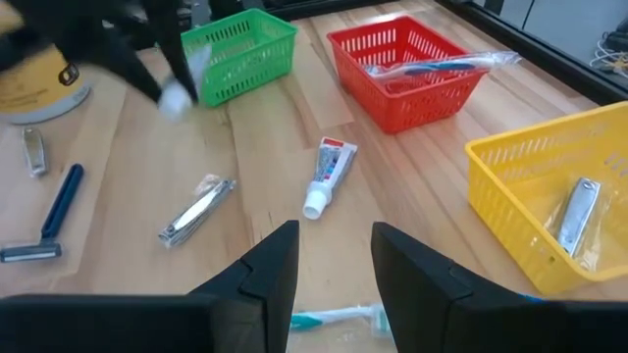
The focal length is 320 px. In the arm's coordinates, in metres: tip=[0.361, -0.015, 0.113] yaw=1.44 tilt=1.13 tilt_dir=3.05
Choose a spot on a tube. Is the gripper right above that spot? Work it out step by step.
Tube: pixel (337, 151)
Spot straight below the gripper: (347, 346)
Offset right in the picture ≈ 0.003 m
Offset up in the picture ≈ 0.168 m
Picture right, in the arm's axes = (cos(yaw), sin(yaw)) = (cos(1.44), sin(1.44)) = (0.130, 0.991)
Picture up, in the arm's axes = (-sin(yaw), cos(yaw)) = (-0.991, 0.130)
Move = offset right · picture right + offset up · picture up = 0.003 · (0.130, 0.991) + 0.168 · (-0.991, 0.130) = (-0.166, 0.025) m
Target = tip + move = (0.361, -0.015) + (-0.166, 0.025) = (0.195, 0.010) m
Length of the move = √((-0.166)² + 0.025²) = 0.168 m
Lined up (within 0.02 m)? 0.168 ≥ 0.02, so no
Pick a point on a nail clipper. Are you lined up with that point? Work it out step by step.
Nail clipper: pixel (178, 231)
Spot straight below the gripper: (347, 346)
Offset right in the picture ≈ -0.129 m
Offset up in the picture ≈ 0.085 m
Picture right, in the arm's axes = (cos(yaw), sin(yaw)) = (cos(1.44), sin(1.44)) = (0.130, 0.991)
Picture up, in the arm's axes = (-sin(yaw), cos(yaw)) = (-0.991, 0.130)
Move = offset right · picture right + offset up · picture up = -0.129 · (0.130, 0.991) + 0.085 · (-0.991, 0.130) = (-0.101, -0.117) m
Target = tip + move = (0.361, -0.015) + (-0.101, -0.117) = (0.260, -0.132) m
Length of the move = √((-0.101)² + (-0.117)²) = 0.155 m
Lined up (within 0.02 m)? 0.155 ≥ 0.02, so no
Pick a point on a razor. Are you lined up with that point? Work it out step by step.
Razor: pixel (44, 250)
Spot straight below the gripper: (347, 346)
Offset right in the picture ≈ -0.235 m
Offset up in the picture ≈ 0.071 m
Picture right, in the arm's axes = (cos(yaw), sin(yaw)) = (cos(1.44), sin(1.44)) = (0.130, 0.991)
Picture up, in the arm's axes = (-sin(yaw), cos(yaw)) = (-0.991, 0.130)
Move = offset right · picture right + offset up · picture up = -0.235 · (0.130, 0.991) + 0.071 · (-0.991, 0.130) = (-0.101, -0.224) m
Target = tip + move = (0.361, -0.015) + (-0.101, -0.224) = (0.260, -0.239) m
Length of the move = √((-0.101)² + (-0.224)²) = 0.246 m
Lined up (within 0.02 m)? 0.246 ≥ 0.02, so no
